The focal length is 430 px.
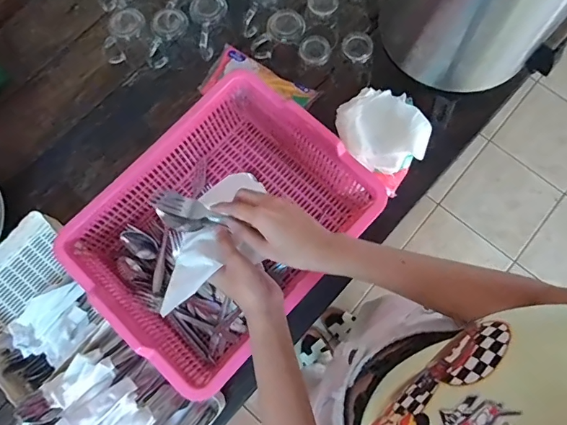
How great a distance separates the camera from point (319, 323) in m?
1.307

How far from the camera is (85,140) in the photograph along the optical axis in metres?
0.762

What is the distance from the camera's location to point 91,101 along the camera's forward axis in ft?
2.548

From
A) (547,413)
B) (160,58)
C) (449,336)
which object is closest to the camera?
(547,413)

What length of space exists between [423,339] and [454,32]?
1.355 feet

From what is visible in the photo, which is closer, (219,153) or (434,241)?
(219,153)

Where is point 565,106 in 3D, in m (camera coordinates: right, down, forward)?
(0.965, -0.362, 1.468)

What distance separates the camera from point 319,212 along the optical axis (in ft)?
2.296

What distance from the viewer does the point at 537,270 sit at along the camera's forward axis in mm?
1359

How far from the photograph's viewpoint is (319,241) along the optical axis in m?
0.443

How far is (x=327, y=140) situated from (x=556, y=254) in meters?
1.106

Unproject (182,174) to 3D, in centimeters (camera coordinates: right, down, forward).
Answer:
(-16.7, -6.3, 71.2)

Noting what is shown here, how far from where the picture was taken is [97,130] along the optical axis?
0.765m

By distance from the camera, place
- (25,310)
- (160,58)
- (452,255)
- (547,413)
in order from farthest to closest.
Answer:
(452,255)
(160,58)
(25,310)
(547,413)

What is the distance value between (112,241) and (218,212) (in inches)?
10.33

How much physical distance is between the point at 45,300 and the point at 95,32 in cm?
50.5

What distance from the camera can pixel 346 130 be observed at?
659 mm

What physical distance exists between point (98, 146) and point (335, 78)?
43.8cm

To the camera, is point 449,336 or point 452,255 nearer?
point 449,336

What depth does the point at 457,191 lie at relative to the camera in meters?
1.406

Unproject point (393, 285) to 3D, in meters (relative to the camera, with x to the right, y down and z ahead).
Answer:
(0.111, 0.074, 0.431)

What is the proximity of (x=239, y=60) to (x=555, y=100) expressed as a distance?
1251 millimetres
